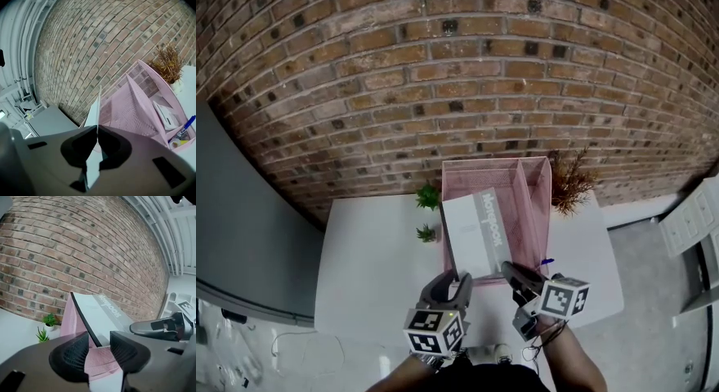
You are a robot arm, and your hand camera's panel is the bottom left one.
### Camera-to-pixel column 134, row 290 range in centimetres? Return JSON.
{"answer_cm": 75.6}

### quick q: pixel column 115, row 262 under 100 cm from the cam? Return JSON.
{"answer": true}

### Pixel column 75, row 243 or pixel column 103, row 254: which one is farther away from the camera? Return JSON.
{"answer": "pixel column 103, row 254"}

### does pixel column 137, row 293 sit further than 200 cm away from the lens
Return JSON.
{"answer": false}

